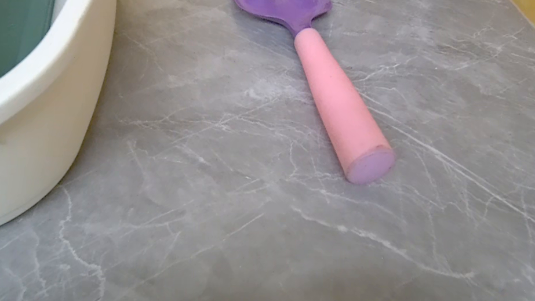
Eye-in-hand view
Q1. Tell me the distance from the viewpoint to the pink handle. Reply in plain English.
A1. Its depth is about 0.19 m.

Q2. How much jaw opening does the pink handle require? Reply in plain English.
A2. About 0.02 m, judging by the image.

